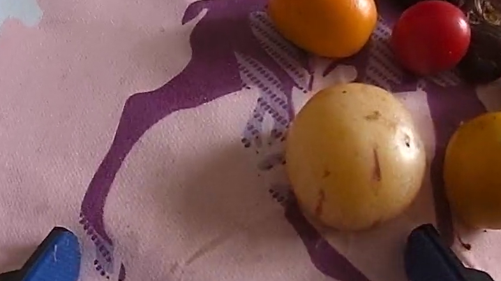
Is the pale yellow fruit at (x=355, y=150) thinner than 8cm across? Answer yes or no.
Yes

The pink deer-print cloth at (x=74, y=55) is the destination. Which way should the orange tomato at (x=323, y=9) be pushed: left or right?
left

If the robot picked up the pale yellow fruit at (x=355, y=150), which way would it have to carry it in the image to reach the pink deer-print cloth at (x=74, y=55), down or up?
up

Which horizontal direction must the pale yellow fruit at (x=355, y=150) itself travel to be centred in the picture?
left

depth relative to the camera, the pink deer-print cloth at (x=74, y=55) vs the pale yellow fruit at (x=355, y=150): farther or closer?
farther

vertically in the picture, does the pale yellow fruit at (x=355, y=150) go down or up to reach the orange tomato at (x=323, y=9)?
up

